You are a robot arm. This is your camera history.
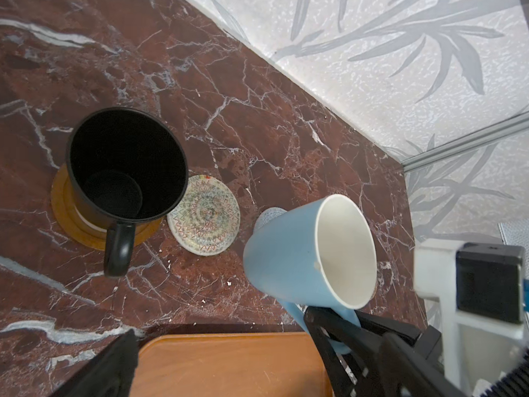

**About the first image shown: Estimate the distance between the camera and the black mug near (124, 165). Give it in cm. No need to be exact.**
27

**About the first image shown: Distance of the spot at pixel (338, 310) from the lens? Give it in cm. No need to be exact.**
20

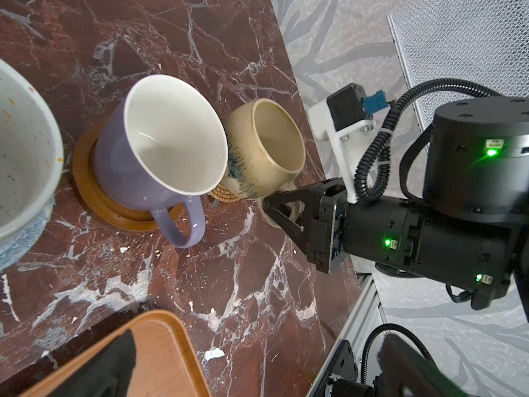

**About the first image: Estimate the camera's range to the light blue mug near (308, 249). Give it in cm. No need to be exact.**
18

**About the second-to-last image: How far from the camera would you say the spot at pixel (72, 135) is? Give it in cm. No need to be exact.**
17

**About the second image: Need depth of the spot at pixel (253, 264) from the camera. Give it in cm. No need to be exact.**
35

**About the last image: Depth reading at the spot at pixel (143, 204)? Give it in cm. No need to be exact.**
21

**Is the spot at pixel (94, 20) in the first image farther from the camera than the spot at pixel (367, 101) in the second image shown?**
yes

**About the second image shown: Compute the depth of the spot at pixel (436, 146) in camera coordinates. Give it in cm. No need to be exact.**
17

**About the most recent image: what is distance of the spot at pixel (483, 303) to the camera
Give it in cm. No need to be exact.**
18

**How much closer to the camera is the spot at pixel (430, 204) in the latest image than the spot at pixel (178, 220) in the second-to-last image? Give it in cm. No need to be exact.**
13

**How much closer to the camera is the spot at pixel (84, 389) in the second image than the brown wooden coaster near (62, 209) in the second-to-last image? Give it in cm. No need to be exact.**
17

